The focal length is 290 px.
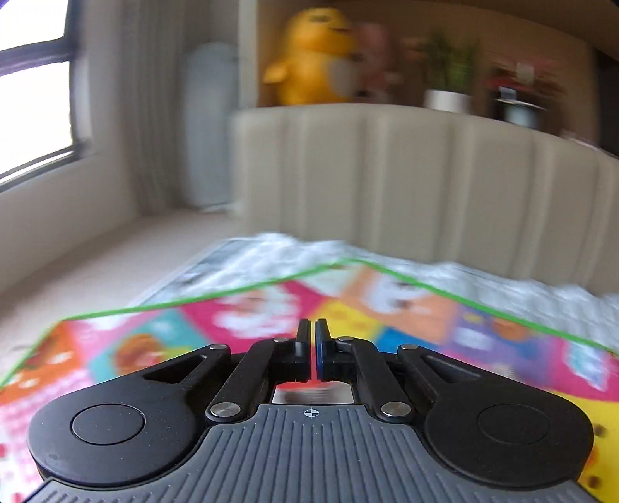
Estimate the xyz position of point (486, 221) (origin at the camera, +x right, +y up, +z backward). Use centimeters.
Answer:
(36.6, 7.3, -52.9)

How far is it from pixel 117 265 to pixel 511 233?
114.8 centimetres

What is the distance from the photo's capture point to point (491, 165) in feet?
1.588

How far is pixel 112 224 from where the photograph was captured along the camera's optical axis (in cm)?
111.9

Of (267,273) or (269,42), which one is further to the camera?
(269,42)

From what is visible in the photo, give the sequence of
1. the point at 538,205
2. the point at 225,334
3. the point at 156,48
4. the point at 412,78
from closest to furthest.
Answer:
the point at 225,334, the point at 538,205, the point at 412,78, the point at 156,48

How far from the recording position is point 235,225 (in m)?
1.120

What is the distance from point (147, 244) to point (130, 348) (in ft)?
2.415

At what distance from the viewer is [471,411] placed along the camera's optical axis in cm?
5.4

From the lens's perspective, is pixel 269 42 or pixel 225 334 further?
pixel 269 42

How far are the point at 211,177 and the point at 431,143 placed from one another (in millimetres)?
1053

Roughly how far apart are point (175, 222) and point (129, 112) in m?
0.580

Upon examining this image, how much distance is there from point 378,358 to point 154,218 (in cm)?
137.3

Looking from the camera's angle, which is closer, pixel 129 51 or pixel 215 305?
pixel 215 305

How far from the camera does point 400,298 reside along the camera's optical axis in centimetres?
47.3

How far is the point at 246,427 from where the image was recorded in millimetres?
54

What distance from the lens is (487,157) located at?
0.482m

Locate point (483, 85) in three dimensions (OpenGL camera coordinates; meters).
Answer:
(0.545, 0.542, -0.682)

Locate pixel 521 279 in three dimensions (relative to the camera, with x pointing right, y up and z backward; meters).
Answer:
(0.477, -0.051, -0.533)

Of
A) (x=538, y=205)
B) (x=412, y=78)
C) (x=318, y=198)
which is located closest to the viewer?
(x=538, y=205)

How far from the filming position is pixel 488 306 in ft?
1.532

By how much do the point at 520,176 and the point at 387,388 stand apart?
0.598 meters

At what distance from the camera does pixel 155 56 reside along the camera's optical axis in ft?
3.202
